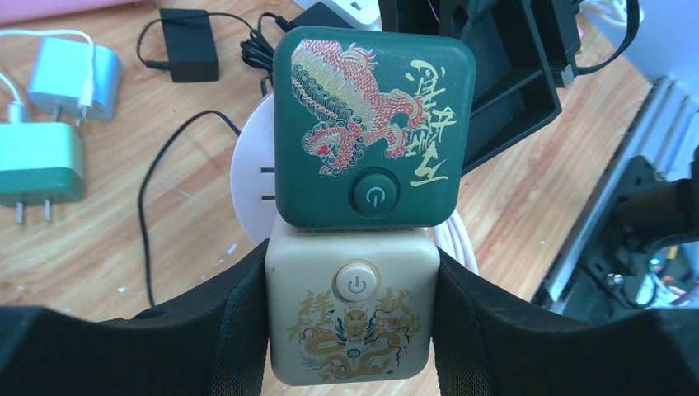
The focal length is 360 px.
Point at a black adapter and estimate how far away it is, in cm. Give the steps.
Pixel: (190, 44)
Endpoints: (166, 45), (214, 45)
Size in pixels = 214 - 166 = 48 px
Real size ≈ 3.4 cm
Distance = focal length * real size / size in pixels = 360 * 3.4 / 48 = 25.5 cm
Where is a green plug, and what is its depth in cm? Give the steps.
Pixel: (42, 172)
Endpoints: (42, 122), (42, 203)
Size in pixels = 203 - 122 = 81 px
Real size ≈ 4.9 cm
Distance = focal length * real size / size in pixels = 360 * 4.9 / 81 = 21.8 cm
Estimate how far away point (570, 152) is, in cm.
40.7
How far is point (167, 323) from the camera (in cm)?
6.1
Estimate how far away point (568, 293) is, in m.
0.342
